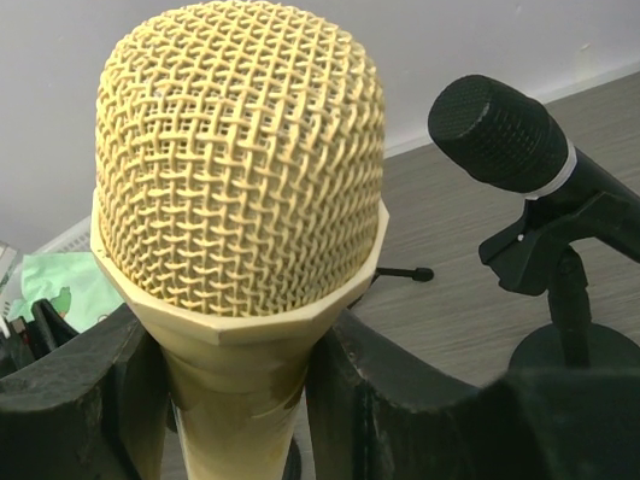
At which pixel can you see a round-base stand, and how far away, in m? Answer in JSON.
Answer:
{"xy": [576, 350], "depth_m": 0.421}

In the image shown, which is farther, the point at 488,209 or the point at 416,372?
the point at 488,209

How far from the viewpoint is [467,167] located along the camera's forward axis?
260 mm

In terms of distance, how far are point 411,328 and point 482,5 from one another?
38.4 cm

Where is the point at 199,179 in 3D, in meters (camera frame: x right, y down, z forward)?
(-0.017, -0.008, 0.070)

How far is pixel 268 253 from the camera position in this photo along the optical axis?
75 millimetres

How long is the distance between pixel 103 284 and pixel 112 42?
0.326 meters

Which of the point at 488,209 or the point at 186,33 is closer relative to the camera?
the point at 186,33

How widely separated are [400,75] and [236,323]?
66.2 cm

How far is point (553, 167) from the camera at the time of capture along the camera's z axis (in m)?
0.261

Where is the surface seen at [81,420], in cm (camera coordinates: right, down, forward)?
(-2.8, 2.1, 5.8)

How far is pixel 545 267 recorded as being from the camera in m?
0.319

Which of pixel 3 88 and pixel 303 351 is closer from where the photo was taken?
pixel 303 351

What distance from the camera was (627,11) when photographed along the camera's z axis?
64.9cm

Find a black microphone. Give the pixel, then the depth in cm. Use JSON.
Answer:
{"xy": [534, 163], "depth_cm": 25.4}

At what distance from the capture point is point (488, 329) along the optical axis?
1.750ft

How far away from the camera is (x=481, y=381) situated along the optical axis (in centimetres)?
50.5

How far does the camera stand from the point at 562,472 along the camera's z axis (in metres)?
0.033

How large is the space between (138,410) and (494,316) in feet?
1.629

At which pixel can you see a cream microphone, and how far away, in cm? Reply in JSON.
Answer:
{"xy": [238, 163], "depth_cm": 6.9}
